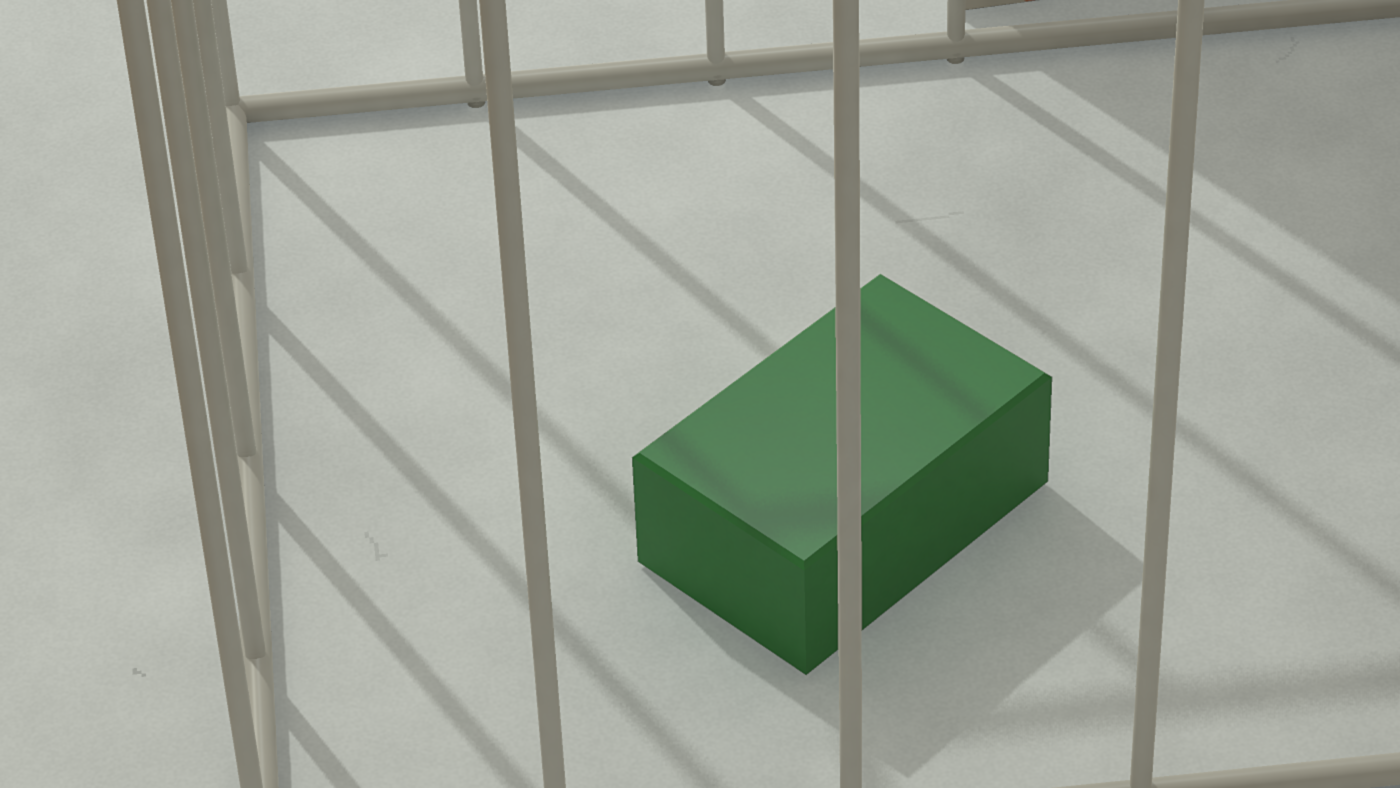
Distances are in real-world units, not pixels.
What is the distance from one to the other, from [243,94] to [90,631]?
140 millimetres

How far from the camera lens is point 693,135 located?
0.783m

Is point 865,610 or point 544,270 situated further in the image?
point 544,270

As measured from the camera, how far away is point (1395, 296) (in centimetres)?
74.5

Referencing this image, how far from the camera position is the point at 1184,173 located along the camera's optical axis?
56.8cm

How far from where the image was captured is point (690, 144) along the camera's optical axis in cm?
78.1

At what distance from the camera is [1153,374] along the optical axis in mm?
732

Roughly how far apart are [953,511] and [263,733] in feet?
0.389

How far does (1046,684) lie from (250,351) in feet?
0.508

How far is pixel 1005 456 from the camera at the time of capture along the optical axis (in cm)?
69.6

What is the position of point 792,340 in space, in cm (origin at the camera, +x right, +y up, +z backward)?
(1.5, 0.9, -70.2)

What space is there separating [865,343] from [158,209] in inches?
7.04

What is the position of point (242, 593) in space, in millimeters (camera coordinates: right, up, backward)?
(-73, -32, -670)

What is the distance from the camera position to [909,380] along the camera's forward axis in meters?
0.694

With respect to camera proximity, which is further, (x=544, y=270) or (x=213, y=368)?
(x=544, y=270)

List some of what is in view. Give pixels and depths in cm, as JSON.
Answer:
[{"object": "block", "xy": [775, 472], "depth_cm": 68.0}]

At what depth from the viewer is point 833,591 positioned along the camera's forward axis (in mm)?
675

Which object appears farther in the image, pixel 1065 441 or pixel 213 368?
pixel 1065 441
